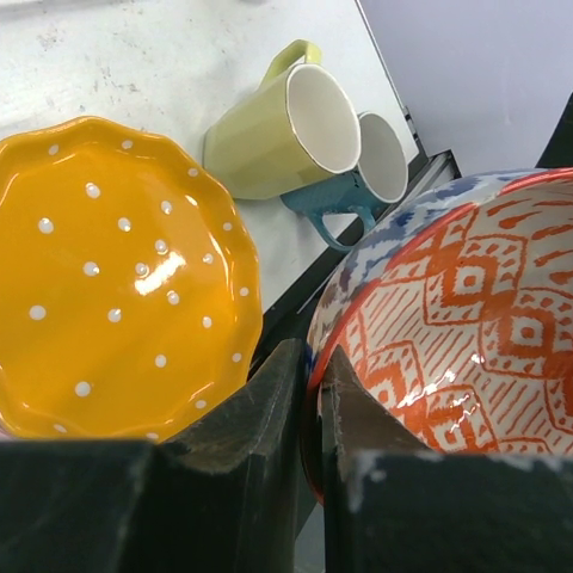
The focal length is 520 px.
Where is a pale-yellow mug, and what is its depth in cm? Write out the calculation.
Location: (284, 137)
Edge pixels: (249, 96), (329, 175)
Span in the image = sqrt((329 - 249)^2 + (175 - 96)^2) = 112 px
Actual span ≈ 8.2 cm
Depth = focal length * actual span / span in the image = 520 * 8.2 / 112 = 38.1 cm
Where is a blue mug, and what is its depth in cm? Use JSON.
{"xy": [362, 190], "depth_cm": 42.9}
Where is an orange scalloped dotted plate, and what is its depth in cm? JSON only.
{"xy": [98, 319], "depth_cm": 29.2}
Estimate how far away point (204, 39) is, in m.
0.448
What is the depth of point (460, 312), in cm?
17.6
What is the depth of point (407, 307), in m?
0.167
